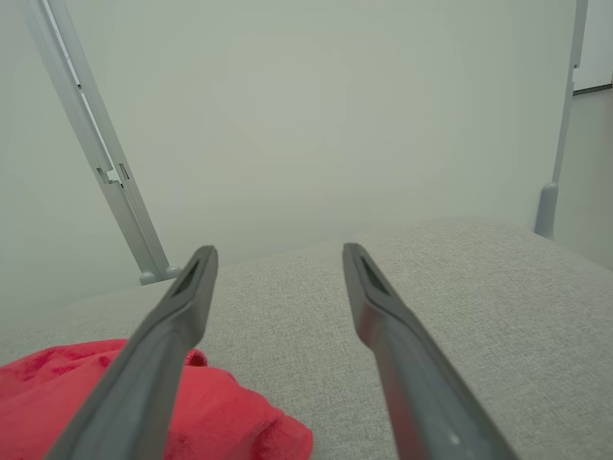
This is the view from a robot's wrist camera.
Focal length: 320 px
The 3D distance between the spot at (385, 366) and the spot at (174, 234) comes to 70.7 centimeters.
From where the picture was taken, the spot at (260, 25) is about 57.0 centimeters away.
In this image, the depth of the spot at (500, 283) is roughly 32.8 centimeters.
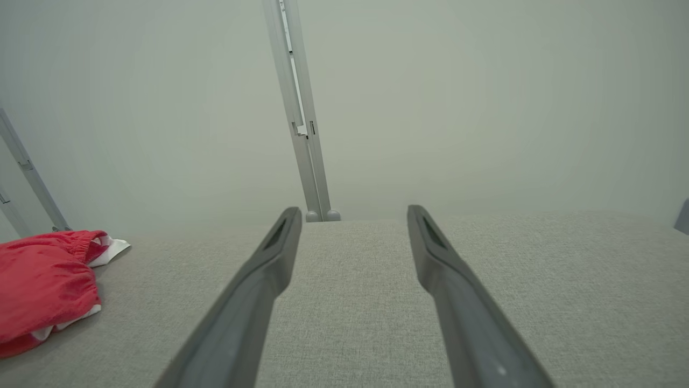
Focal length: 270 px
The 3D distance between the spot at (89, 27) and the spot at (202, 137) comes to 40.9 centimeters.
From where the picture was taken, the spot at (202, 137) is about 75.7 centimeters away.
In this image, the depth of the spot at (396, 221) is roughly 46.8 centimeters.
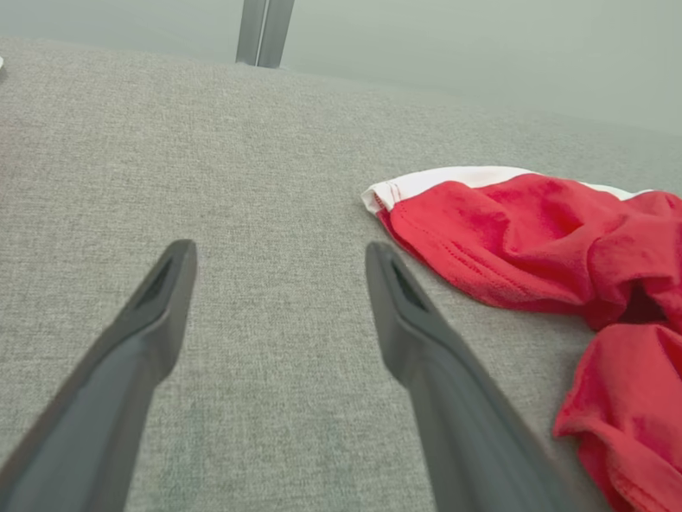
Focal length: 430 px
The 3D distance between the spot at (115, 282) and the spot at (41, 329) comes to 3.3 centimeters.
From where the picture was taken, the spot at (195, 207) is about 20.9 centimeters away.
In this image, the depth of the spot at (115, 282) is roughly 16.7 centimeters.
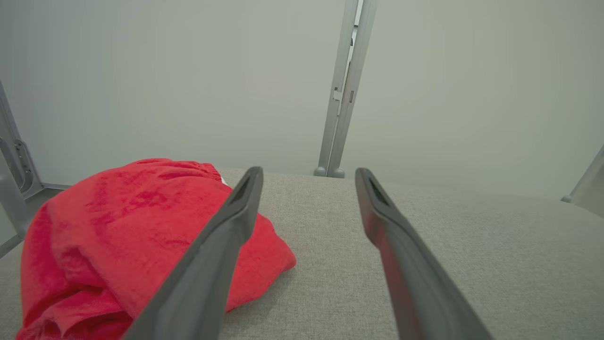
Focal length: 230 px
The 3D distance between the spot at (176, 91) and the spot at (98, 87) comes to 22.5 centimeters.
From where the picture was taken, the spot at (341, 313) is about 21.8 centimeters away.
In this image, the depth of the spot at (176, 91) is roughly 66.0 centimeters.
